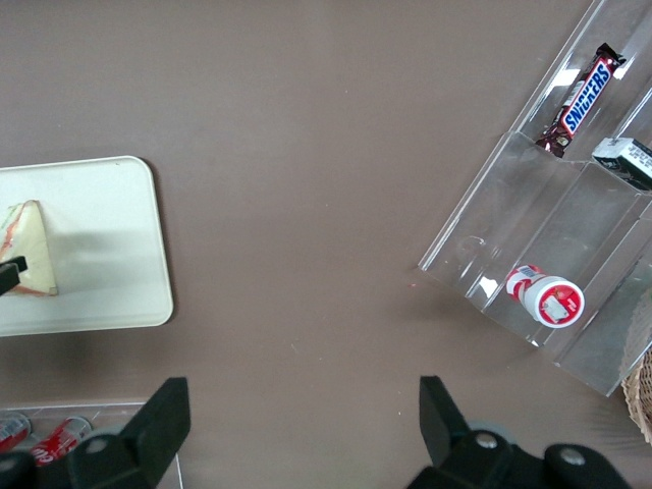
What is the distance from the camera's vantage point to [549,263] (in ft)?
1.91

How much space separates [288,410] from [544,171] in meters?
0.53

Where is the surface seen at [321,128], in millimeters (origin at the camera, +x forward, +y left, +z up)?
(571, 15, 159)

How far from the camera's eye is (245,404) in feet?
2.15

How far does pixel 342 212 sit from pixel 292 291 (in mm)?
143

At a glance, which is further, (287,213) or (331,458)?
(331,458)

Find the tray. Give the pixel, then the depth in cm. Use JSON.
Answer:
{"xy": [103, 256], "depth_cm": 62.0}

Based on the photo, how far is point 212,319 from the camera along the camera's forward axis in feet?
2.07

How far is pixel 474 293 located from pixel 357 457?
0.33 metres

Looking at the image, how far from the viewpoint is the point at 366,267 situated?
605mm

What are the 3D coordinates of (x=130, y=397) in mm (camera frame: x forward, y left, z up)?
(672, 333, -259)

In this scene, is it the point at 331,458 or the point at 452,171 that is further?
the point at 331,458

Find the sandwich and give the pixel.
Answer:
(30, 250)

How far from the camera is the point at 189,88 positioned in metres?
0.57

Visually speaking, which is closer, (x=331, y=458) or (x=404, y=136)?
(x=404, y=136)

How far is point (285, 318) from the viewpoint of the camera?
2.051ft

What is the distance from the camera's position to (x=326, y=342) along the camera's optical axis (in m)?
0.63

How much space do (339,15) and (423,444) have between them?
653 mm

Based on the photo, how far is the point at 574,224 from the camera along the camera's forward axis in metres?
0.57
